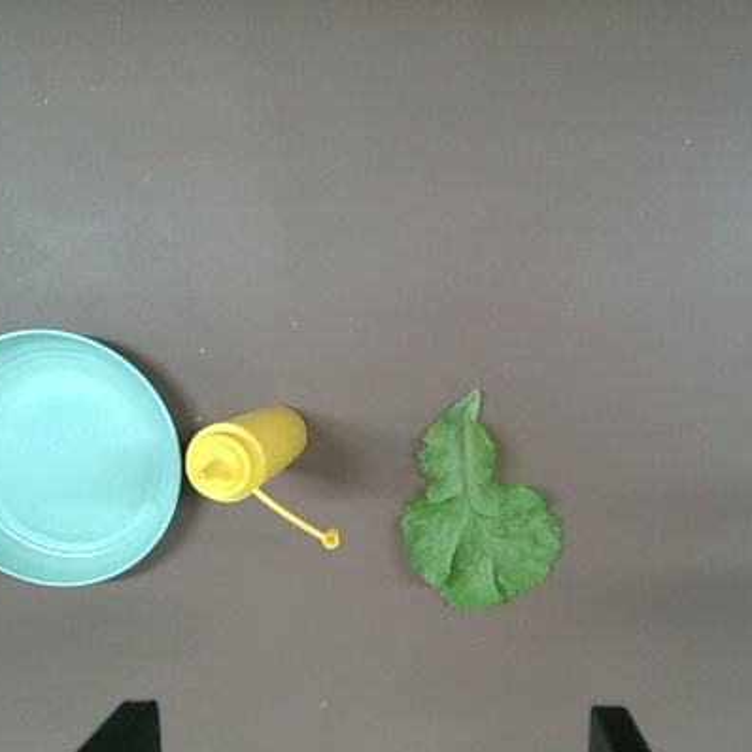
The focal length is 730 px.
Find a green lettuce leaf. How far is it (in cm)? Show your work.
Position in the image: (486, 539)
Edges: (423, 442), (517, 592)
Apparent size = sqrt((517 - 423)**2 + (592 - 442)**2) = 177 px
Real size ~ 14.0 cm
Distance from the camera = focal length * real size / apparent size = 730 * 14.0 / 177 = 57.7 cm
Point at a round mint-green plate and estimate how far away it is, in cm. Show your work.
Position in the image: (50, 439)
Edges: (51, 331), (51, 584)
Apparent size = 584 - 331 = 253 px
Real size ~ 19.6 cm
Distance from the camera = focal length * real size / apparent size = 730 * 19.6 / 253 = 56.6 cm
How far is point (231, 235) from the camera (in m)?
0.542
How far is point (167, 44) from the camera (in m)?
0.520
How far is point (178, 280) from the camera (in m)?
0.548
